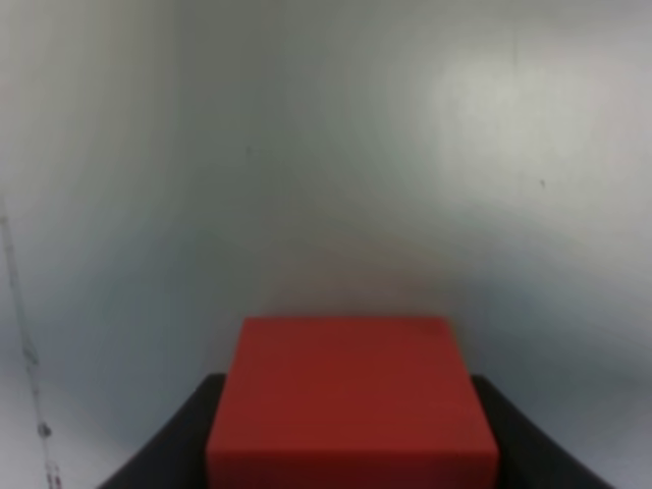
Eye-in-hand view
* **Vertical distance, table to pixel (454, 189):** 0 mm
